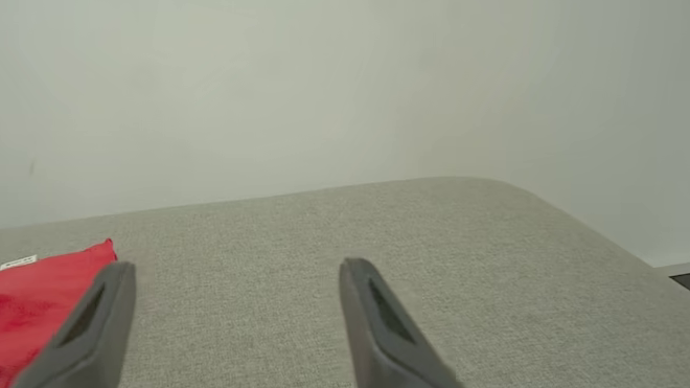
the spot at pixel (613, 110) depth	745 mm
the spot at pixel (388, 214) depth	427 mm
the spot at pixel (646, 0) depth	703 mm
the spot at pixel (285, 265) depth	340 mm
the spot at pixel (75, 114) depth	550 mm
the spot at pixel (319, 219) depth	414 mm
